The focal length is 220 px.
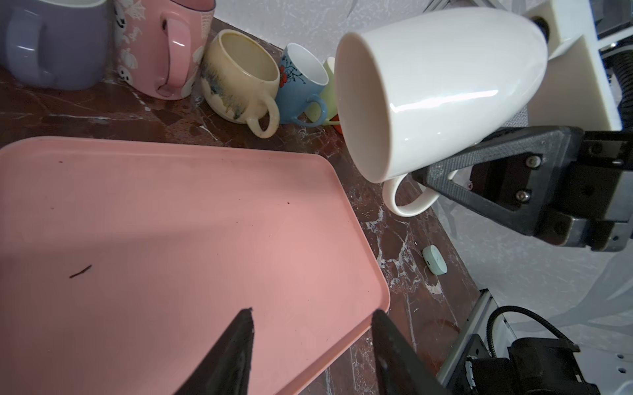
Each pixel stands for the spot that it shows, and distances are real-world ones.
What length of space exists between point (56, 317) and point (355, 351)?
28.5cm

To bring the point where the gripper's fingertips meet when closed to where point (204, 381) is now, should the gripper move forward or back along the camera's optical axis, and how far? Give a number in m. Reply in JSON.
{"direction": "back", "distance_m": 0.034}

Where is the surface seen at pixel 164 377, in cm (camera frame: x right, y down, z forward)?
(-11.6, 13.0, 17.0)

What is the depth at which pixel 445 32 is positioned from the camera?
4.17 inches

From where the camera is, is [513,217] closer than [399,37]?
No

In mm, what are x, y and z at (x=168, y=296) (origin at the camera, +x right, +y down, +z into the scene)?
(-129, 81, 195)

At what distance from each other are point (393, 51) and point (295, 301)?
24.9 cm

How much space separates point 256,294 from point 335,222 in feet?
0.56

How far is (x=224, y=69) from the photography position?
267 millimetres

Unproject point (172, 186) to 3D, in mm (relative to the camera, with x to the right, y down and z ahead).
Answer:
(-154, -11, 241)

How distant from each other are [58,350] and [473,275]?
0.80 m

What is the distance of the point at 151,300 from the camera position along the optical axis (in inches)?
7.35

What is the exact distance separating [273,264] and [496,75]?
25.0cm

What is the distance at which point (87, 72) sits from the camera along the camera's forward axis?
0.733 ft

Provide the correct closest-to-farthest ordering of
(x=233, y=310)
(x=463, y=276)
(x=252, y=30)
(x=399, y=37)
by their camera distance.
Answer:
(x=399, y=37) < (x=233, y=310) < (x=252, y=30) < (x=463, y=276)

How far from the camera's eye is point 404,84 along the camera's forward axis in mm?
101

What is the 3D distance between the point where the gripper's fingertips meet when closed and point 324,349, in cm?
20.1

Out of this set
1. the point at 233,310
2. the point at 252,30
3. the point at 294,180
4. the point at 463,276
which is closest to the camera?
the point at 233,310

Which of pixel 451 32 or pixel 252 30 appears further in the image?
pixel 252 30

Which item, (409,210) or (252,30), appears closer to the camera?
(409,210)

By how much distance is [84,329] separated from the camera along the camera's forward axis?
0.16 m

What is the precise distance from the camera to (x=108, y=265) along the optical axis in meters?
0.18

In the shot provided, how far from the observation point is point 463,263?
644mm

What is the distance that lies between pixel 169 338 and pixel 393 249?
0.38m

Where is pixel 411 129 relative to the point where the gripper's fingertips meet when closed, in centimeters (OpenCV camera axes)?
(4.7, -8.1, 1.3)

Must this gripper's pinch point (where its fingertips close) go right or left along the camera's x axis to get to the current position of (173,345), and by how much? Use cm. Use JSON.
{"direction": "left", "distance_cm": 11.6}

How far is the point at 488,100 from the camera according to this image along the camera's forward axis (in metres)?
0.11
